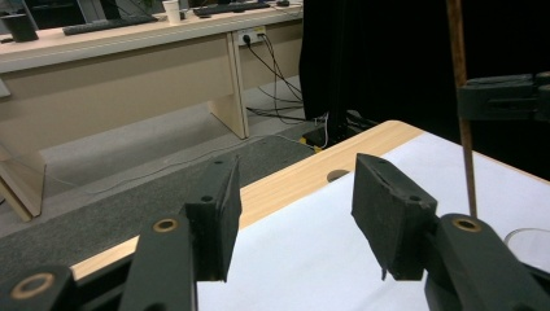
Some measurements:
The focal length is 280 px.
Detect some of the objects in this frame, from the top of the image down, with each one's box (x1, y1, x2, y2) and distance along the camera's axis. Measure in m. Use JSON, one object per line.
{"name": "computer monitor", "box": [300, 0, 459, 145], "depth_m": 1.370}
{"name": "black curtain", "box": [300, 0, 550, 179], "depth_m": 1.356}
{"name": "light wooden desk", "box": [0, 6, 302, 220], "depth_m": 1.191}
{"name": "black cup", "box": [0, 14, 39, 43], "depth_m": 1.218}
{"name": "black keyboard", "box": [62, 16, 158, 36], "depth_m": 1.501}
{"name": "white power outlet", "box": [237, 26, 266, 45], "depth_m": 1.566}
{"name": "light wooden desk", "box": [73, 121, 423, 279], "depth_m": 0.474}
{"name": "white paper sheet", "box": [197, 133, 550, 311], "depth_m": 0.346}
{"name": "clear round plastic object", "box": [505, 228, 550, 273], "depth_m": 0.256}

